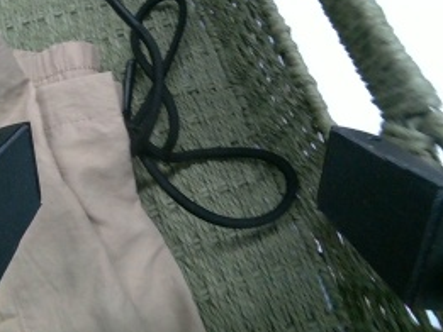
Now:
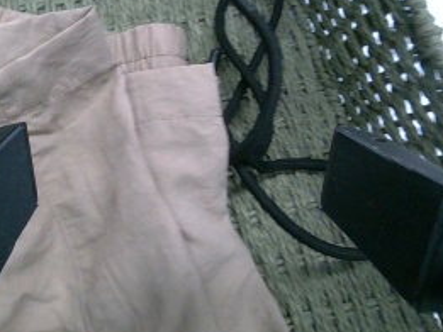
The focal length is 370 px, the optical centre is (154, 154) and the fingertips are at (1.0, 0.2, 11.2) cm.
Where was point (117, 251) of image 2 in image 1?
[34, 237]
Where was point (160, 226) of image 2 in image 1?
[67, 211]
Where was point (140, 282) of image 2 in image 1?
[55, 262]
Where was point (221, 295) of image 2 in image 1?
[131, 269]
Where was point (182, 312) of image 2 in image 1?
[93, 284]
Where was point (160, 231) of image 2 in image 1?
[68, 216]
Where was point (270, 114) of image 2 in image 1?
[174, 112]
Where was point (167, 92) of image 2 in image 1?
[73, 99]
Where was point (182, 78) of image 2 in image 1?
[85, 86]
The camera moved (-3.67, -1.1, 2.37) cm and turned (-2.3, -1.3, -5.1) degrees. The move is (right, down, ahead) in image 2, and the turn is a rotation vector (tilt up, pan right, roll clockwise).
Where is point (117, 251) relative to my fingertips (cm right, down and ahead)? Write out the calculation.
Same point in image 1: (34, 237)
Lens distortion: small
With the camera's turn undone = (34, 237) rotated by (2.3, 1.3, 5.1) degrees = (38, 211)
Parallax in x = 38 - 117 = -79 px
Pixels from centre = 38 - 154 = -116 px
Depth = (focal length * move right - pixels from centre * move ahead) / parallax = (370 * (-3.67) - (-116) * 2.37) / (-79) = (-1357.9 - (-274.92)) / (-79) = -1082.98 / (-79) = 13.7 cm
Right of the camera = (x - centre x) * depth / focal length = (117 - 154) * 13.7 / 370 = -1.4 cm
Down from the camera = (y - centre y) * depth / focal length = (251 - 154) * 13.7 / 370 = 3.6 cm
From the fingertips = (right, down, depth) - fingertips = (-1.4, 3.6, 13.7) - (1.0, 0.2, 11.2) = (-2.4, 3.4, 2.5) cm
Would the fingertips close on that exact spot? no
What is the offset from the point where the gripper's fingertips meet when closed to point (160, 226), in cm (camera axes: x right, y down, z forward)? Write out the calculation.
Same point in image 1: (67, 211)
Lens distortion: small
With the camera's turn undone = (67, 211) rotated by (2.3, 1.3, 5.1) degrees = (72, 188)
Parallax in x = 72 - 160 = -88 px
Pixels from centre = 72 - 154 = -82 px
Depth = (focal length * move right - pixels from centre * move ahead) / parallax = (370 * (-3.67) - (-82) * 2.37) / (-88) = (-1357.9 - (-194.34)) / (-88) = -1163.56 / (-88) = 13.2 cm
Right of the camera = (x - centre x) * depth / focal length = (160 - 154) * 13.2 / 370 = 0.2 cm
Down from the camera = (y - centre y) * depth / focal length = (226 - 154) * 13.2 / 370 = 2.6 cm
From the fingertips = (right, down, depth) - fingertips = (0.2, 2.6, 13.2) - (1.0, 0.2, 11.2) = (-0.8, 2.4, 2.0) cm
Would the fingertips close on that exact spot? no
